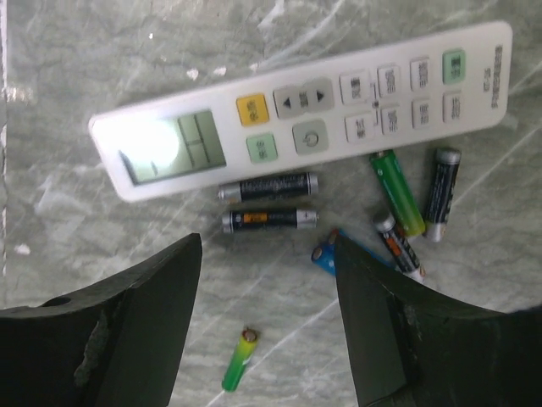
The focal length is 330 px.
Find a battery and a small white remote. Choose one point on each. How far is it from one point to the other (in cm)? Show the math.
Battery: at (446, 157), depth ~ 13.9 cm
Small white remote: at (437, 85), depth ~ 11.4 cm
Difference in the image plane ~ 2.7 cm
Depth difference = 13.9 - 11.4 = 2.5 cm
Straight-line distance = sqrt(difference in the image plane**2 + depth difference**2) = sqrt(2.7**2 + 2.5**2) = 3.7 cm
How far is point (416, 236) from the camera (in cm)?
16.4
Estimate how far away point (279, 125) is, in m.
0.119
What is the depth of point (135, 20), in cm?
12.1
